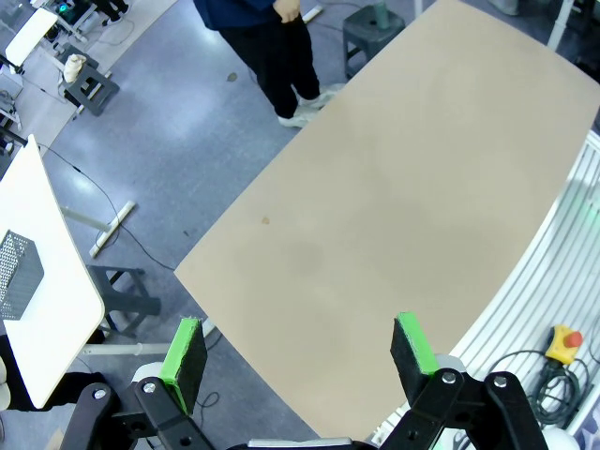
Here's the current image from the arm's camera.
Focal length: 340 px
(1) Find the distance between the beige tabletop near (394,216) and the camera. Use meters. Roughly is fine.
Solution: 0.72 m
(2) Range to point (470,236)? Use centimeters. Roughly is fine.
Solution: 66 cm
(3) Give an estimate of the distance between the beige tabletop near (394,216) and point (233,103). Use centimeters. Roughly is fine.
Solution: 171 cm
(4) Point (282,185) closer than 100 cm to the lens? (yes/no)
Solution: yes
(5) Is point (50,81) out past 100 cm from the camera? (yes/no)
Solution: yes
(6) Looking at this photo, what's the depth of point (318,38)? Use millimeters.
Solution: 2078 mm
